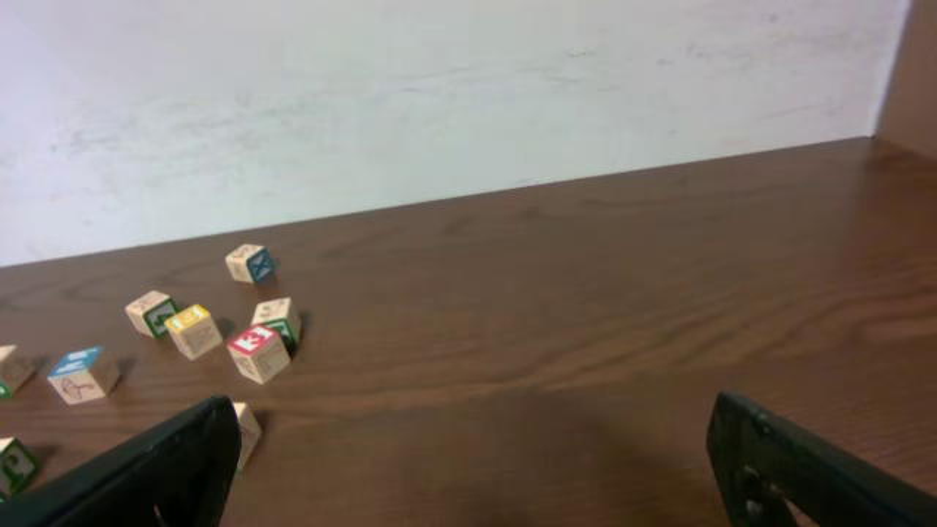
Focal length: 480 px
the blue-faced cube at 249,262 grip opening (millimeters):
43
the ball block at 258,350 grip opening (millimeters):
37
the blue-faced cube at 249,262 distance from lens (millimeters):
478
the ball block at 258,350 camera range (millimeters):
351
